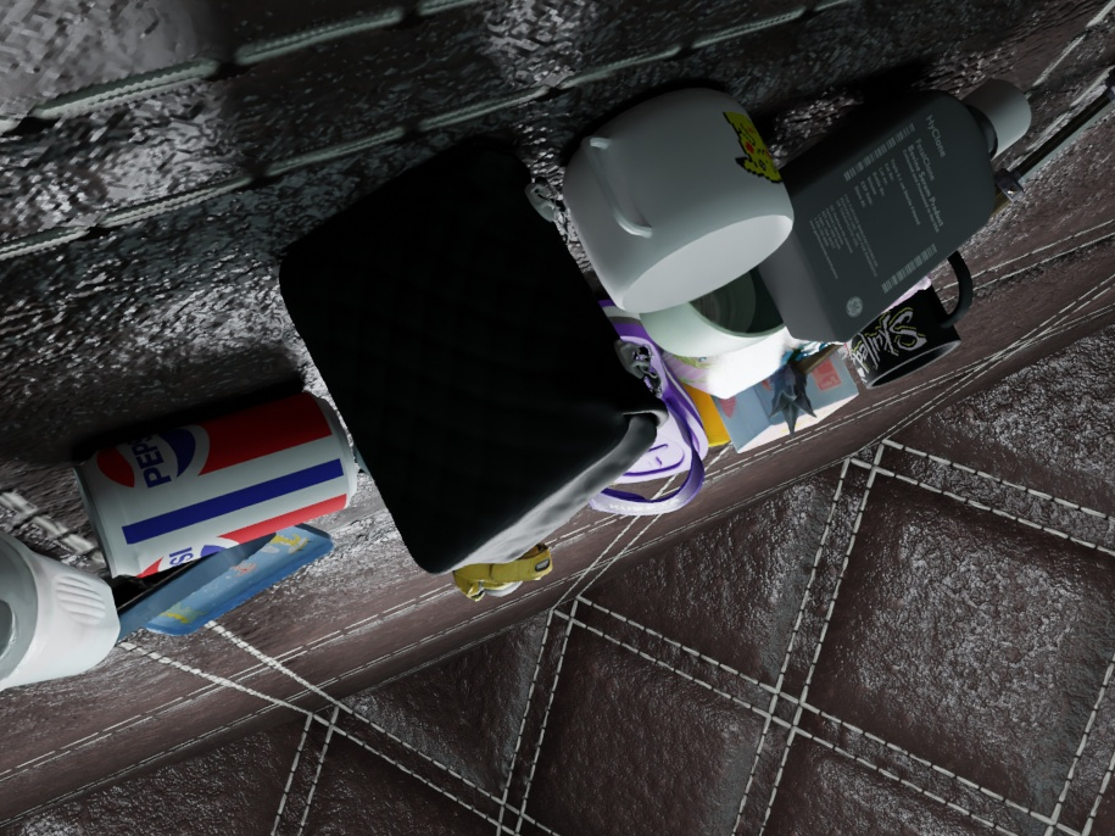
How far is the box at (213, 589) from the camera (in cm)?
89.9
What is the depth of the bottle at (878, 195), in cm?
58.7
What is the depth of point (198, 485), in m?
0.573
